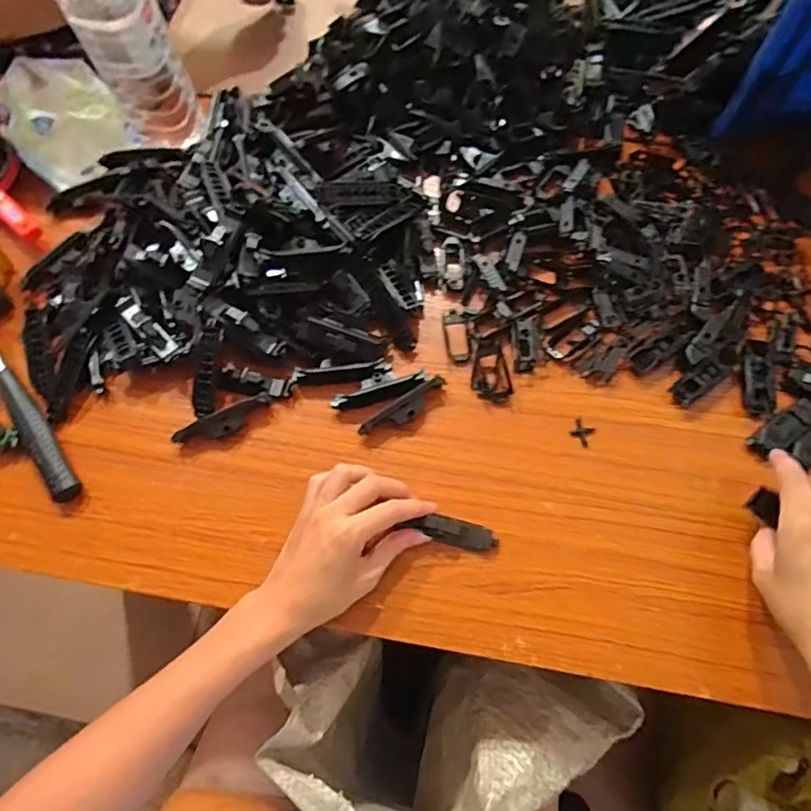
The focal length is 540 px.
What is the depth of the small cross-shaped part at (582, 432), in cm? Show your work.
Opposite edges: (575, 419), (594, 433)
Physical size ≈ 1.9 cm
Apparent size = √((594 - 575)² + (433 - 419)²) = 24 px
Depth = focal length · physical size / apparent size = 540 · 1.9 / 24 = 42.8 cm
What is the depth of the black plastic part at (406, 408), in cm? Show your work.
Opposite edges: (359, 435), (444, 379)
Physical size ≈ 8.2 cm
Apparent size = √((444 - 359)² + (435 - 379)²) = 102 px
Depth = focal length · physical size / apparent size = 540 · 8.2 / 102 = 43.4 cm
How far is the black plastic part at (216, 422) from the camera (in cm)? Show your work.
Opposite edges: (173, 442), (272, 400)
Physical size ≈ 8.7 cm
Apparent size = √((272 - 173)² + (442 - 400)²) = 108 px
Depth = focal length · physical size / apparent size = 540 · 8.7 / 108 = 43.5 cm
